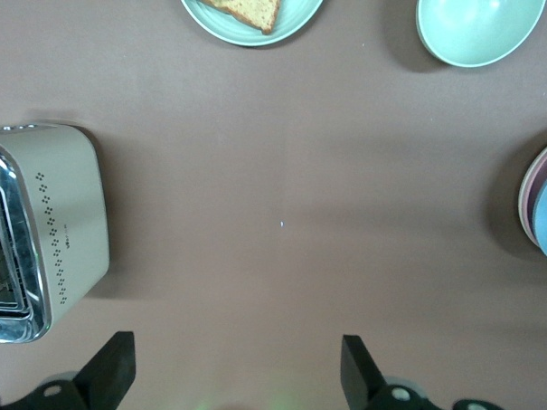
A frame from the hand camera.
What's the offset between my fingertips and the blue plate @ (220, 29), per axis of my own frame?
(A) right: 42 millimeters; down: 282 millimeters; forward: 308 millimeters (B) right: 42 millimeters; up: 282 millimeters; forward: 308 millimeters (C) left: 42 millimeters; down: 282 millimeters; forward: 308 millimeters (D) left: 42 millimeters; up: 282 millimeters; forward: 308 millimeters
Answer: D
